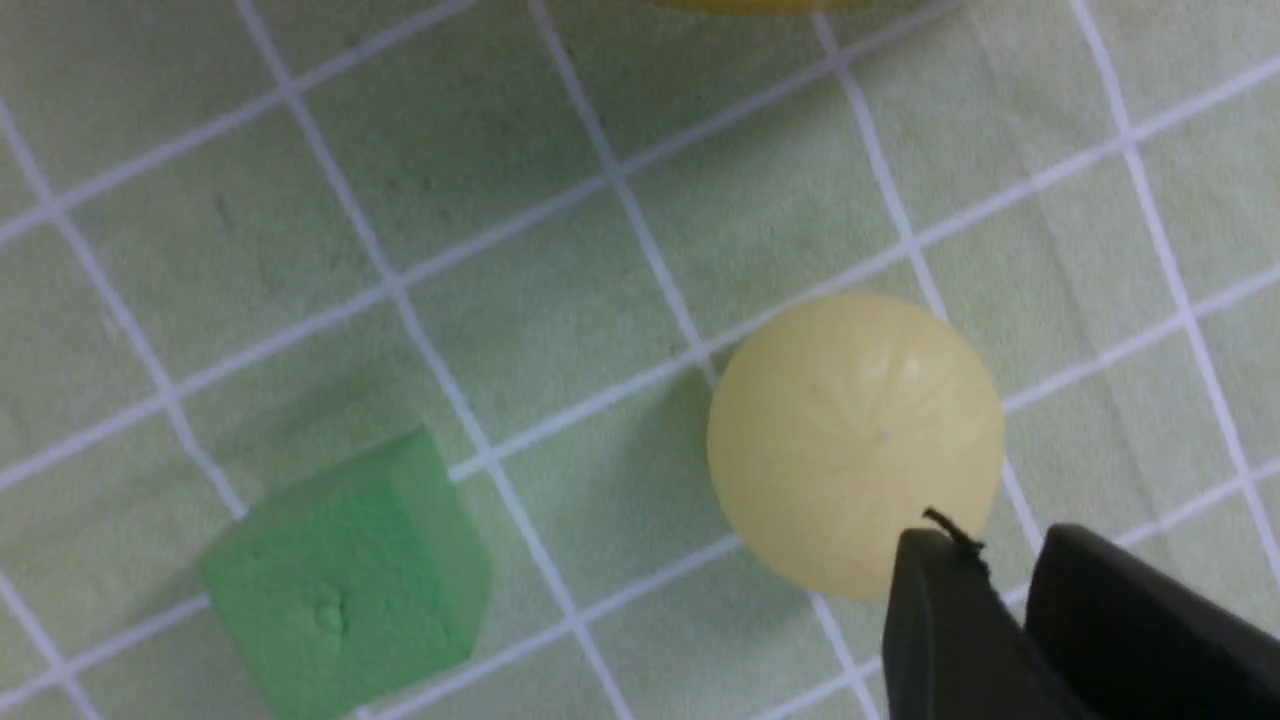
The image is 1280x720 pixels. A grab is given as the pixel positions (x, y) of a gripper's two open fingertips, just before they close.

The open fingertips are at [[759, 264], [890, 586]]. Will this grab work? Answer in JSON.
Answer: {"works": true}

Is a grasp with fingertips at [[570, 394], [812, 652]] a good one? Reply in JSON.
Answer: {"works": false, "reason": "slips"}

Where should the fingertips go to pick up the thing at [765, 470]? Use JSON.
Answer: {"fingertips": [[712, 576], [955, 267]]}

